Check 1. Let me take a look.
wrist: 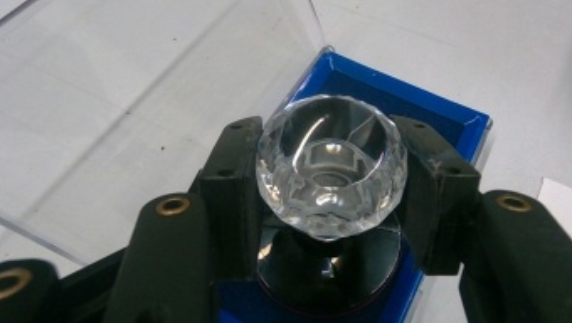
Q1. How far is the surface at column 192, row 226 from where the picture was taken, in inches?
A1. Somewhere near 2.7 inches.

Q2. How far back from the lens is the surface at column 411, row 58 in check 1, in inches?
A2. 7.8 inches or so.

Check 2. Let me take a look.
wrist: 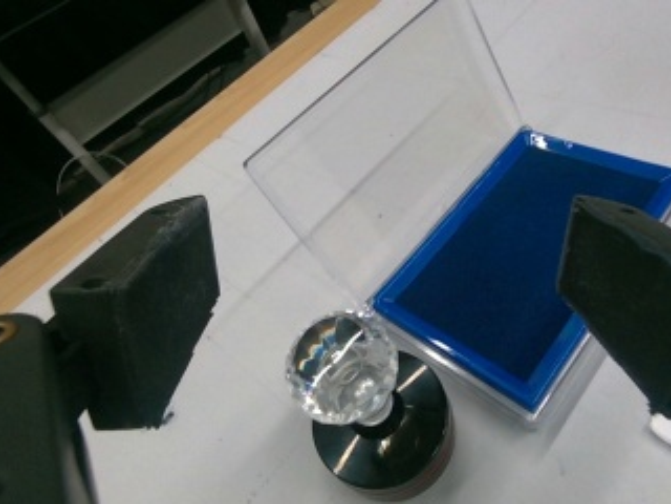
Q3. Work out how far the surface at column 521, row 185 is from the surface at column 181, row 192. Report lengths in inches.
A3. Somewhere around 9.5 inches.

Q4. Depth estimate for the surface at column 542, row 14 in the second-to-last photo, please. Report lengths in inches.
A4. 8.3 inches from the camera.

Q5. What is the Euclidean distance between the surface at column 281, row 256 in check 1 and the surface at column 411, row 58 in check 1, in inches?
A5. Roughly 5.6 inches.

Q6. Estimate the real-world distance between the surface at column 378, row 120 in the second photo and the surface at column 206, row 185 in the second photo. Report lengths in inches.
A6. roughly 6.7 inches

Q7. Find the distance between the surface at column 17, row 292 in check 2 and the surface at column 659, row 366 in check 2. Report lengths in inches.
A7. About 15.7 inches.

